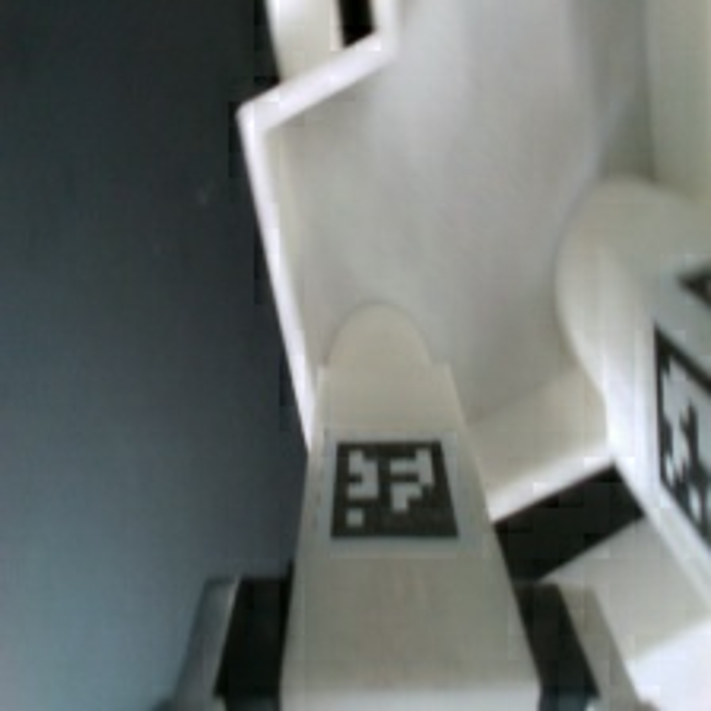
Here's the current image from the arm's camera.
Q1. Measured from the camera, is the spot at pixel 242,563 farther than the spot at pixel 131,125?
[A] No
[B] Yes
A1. B

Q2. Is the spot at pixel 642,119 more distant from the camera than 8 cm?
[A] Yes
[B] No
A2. A

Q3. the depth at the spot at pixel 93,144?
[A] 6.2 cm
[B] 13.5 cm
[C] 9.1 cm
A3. B

